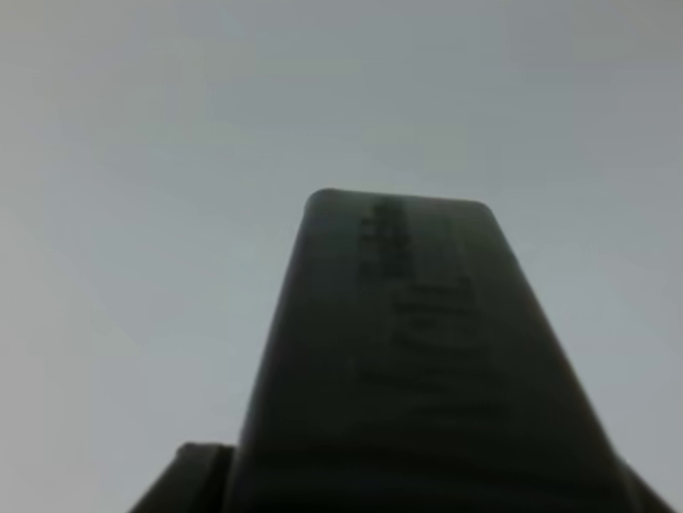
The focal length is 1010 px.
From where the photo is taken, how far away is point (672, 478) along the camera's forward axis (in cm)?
30.9

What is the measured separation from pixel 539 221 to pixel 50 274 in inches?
5.80

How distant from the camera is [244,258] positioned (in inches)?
11.87

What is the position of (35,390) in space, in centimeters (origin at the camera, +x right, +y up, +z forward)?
(-9.6, -4.2, 32.2)

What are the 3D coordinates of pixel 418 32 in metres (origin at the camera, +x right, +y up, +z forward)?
(0.021, 0.061, 0.274)

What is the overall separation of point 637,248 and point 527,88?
5.6cm

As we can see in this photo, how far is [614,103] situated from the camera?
27.5 centimetres

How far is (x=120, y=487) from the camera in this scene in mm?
330

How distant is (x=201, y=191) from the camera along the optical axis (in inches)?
11.66

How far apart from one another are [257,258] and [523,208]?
7.9 cm

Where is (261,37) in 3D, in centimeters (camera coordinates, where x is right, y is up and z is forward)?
(-2.2, 6.1, 27.9)

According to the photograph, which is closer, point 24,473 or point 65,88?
point 65,88

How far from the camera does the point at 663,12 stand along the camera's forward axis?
0.266m

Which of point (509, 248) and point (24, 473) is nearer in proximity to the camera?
point (509, 248)

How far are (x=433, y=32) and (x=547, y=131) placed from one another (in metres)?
0.042

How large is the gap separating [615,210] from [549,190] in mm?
20

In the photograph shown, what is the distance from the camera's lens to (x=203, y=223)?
29.9 cm

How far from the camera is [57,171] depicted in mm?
299

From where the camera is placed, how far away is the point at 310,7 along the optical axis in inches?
10.83

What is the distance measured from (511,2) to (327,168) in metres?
0.069
